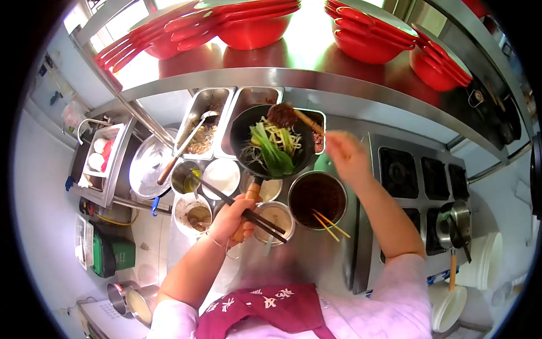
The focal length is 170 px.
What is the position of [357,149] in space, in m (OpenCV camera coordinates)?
(0.132, -0.047, 0.275)

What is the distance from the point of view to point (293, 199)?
1.998 ft

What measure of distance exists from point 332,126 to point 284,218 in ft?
1.512

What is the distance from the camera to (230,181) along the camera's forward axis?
0.602 meters

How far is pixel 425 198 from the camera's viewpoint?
19.64 inches

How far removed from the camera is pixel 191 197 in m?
0.551

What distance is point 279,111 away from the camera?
363 millimetres

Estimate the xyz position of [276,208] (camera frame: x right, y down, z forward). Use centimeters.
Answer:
(-1.5, 10.8, 58.8)

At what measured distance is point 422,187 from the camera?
20.34 inches

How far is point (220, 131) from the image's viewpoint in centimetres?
54.7

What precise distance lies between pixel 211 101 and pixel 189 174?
344 mm

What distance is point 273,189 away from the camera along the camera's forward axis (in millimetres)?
590

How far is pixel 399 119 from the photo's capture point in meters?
0.626

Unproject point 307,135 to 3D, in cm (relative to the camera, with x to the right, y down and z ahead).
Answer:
(7.5, -11.5, 46.9)

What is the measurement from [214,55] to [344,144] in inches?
12.36
